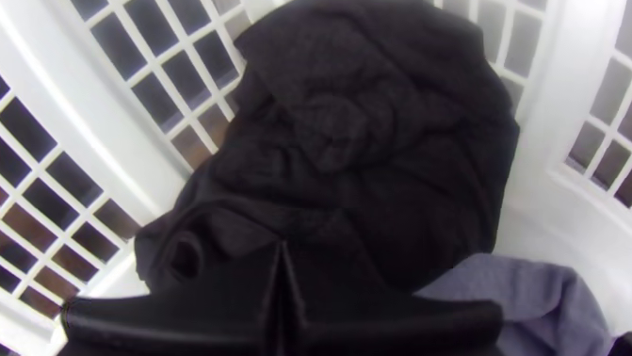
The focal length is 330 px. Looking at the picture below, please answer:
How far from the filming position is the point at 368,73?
0.159m

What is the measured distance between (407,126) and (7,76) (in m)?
0.196

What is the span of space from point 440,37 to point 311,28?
0.236 ft

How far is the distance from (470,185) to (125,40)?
0.194 m

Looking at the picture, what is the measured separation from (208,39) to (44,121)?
10.2cm

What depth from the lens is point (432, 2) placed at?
160mm

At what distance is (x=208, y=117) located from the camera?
19.1 cm

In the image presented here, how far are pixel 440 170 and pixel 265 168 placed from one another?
0.299 ft

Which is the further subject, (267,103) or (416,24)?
(267,103)

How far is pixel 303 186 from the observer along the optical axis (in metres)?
0.157

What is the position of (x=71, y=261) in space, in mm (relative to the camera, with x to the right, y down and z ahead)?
(-142, 51, 147)

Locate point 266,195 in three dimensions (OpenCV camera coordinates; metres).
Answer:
(-0.024, 0.009, 0.157)

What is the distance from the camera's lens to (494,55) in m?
0.161

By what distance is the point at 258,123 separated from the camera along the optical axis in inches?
7.29

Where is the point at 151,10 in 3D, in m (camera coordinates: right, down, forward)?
(-0.082, -0.086, 0.134)

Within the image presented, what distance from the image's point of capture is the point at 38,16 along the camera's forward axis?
0.089 metres

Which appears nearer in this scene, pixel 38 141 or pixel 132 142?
pixel 38 141

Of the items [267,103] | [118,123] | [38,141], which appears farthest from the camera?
[267,103]

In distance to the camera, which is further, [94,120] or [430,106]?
[430,106]

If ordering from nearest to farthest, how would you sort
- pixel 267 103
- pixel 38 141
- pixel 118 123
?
pixel 38 141, pixel 118 123, pixel 267 103

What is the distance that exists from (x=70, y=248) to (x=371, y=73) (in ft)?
0.637

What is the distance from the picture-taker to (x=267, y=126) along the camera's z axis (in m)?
0.182

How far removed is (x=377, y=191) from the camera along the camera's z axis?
0.510 feet
